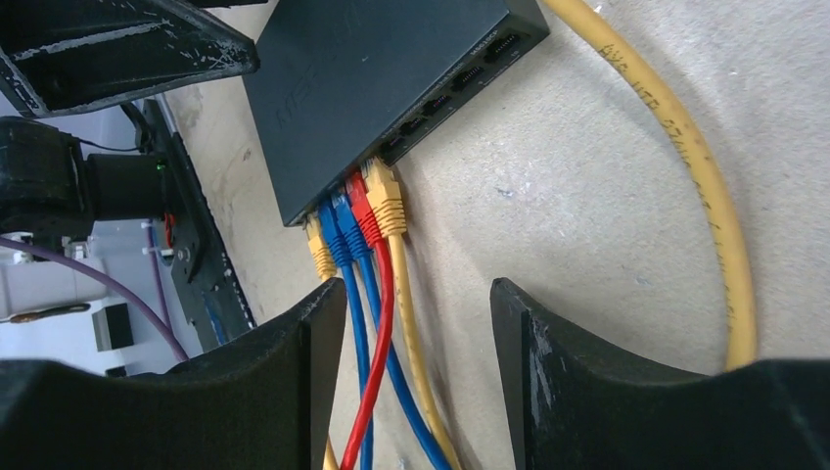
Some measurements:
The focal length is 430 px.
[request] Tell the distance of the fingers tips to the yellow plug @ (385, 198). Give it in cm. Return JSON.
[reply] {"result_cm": 5.6}
